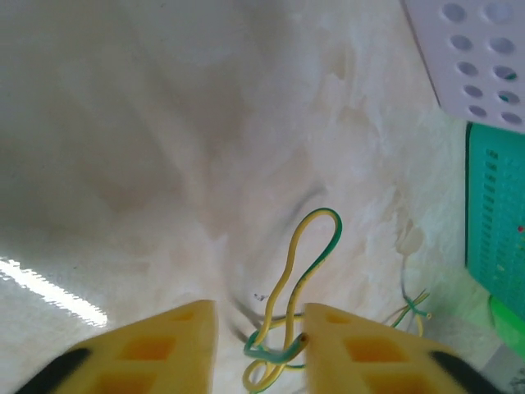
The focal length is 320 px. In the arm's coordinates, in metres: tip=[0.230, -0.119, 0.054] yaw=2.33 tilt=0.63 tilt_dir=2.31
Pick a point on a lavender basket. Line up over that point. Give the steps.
Lavender basket: pixel (484, 57)
Spot straight below the gripper: (196, 249)
Offset right in the image: about 0.113 m
Offset up in the image: about 0.067 m
Image right, in the arm's axes = (cos(yaw), sin(yaw)) = (cos(2.33), sin(2.33)) = (-0.688, 0.725)
Image up, in the arm's axes = (-sin(yaw), cos(yaw)) = (-0.725, -0.688)
Move = offset right * image right + offset up * image up = 0.113 * (-0.688, 0.725) + 0.067 * (-0.725, -0.688) = (-0.126, 0.036) m
New position = tip + move = (0.230, -0.119) + (-0.126, 0.036) = (0.104, -0.083) m
Distance to move = sqrt((-0.126)^2 + 0.036^2) = 0.131 m
Lined up already (within 0.02 m)? 0.131 >= 0.02, so no
